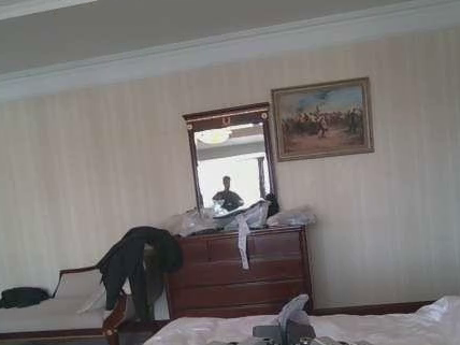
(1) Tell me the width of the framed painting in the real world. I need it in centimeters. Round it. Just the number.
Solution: 81
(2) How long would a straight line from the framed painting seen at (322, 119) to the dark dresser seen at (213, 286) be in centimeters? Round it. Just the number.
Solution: 166
